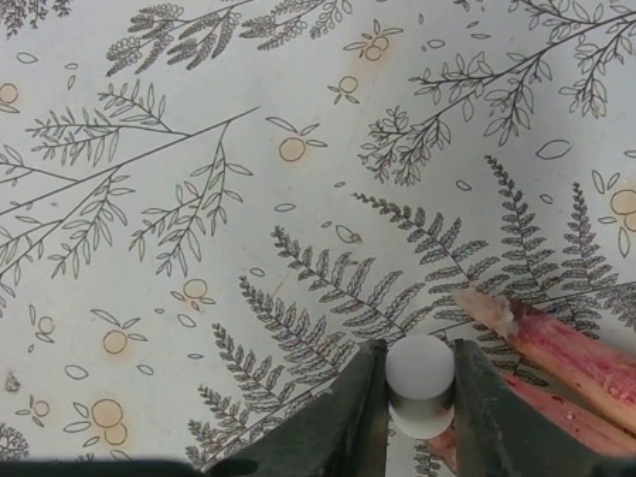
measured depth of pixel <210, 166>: 214 mm.
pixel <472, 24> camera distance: 192 mm.
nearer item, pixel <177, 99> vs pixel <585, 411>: Pixel <585, 411>.
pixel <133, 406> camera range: 213 mm.
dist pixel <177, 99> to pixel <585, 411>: 163 mm.
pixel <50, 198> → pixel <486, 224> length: 150 mm.
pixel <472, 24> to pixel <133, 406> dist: 166 mm.
